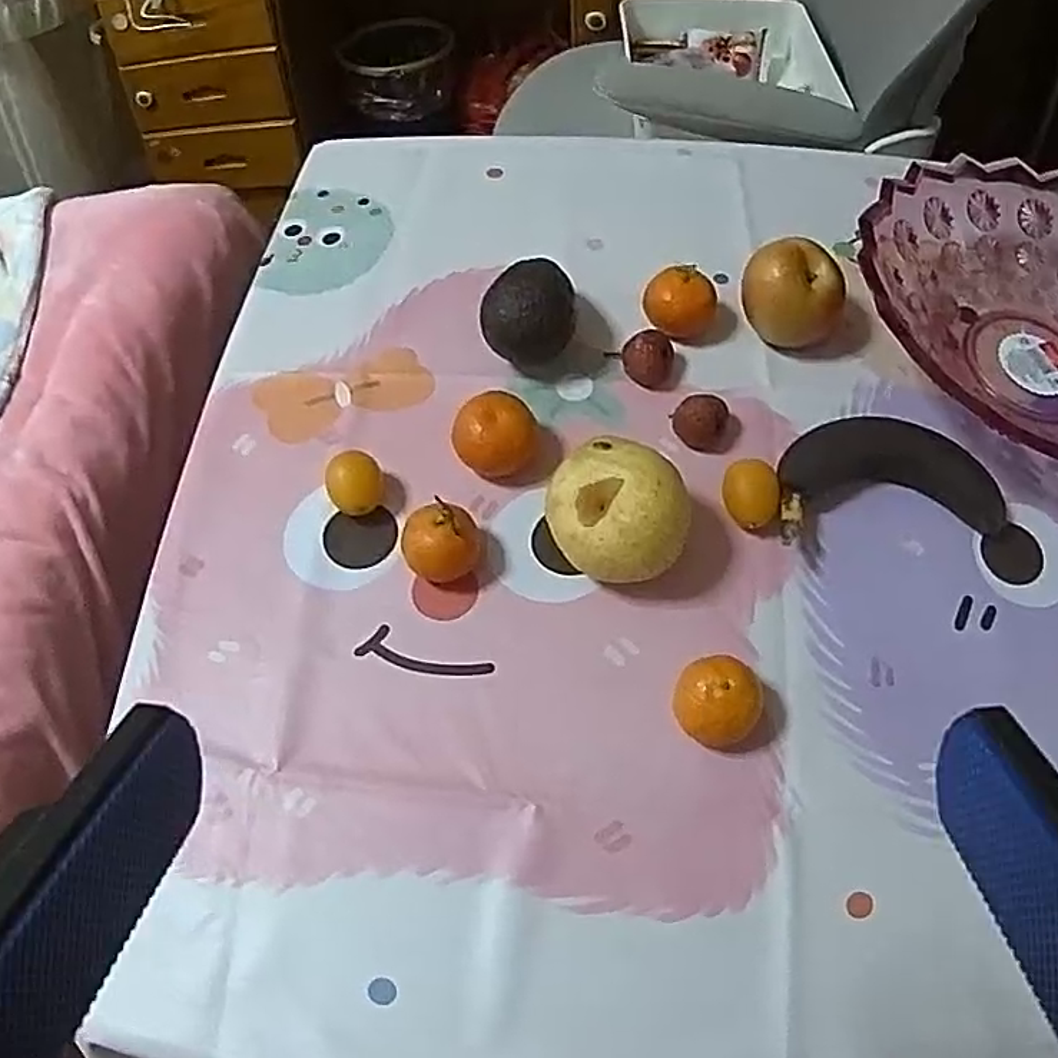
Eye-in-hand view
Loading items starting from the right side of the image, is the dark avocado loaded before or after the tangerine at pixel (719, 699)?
after

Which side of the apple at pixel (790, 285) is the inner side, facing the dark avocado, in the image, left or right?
left

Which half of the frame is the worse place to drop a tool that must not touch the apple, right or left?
right

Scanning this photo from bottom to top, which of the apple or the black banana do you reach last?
the apple

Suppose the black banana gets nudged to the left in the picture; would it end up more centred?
yes

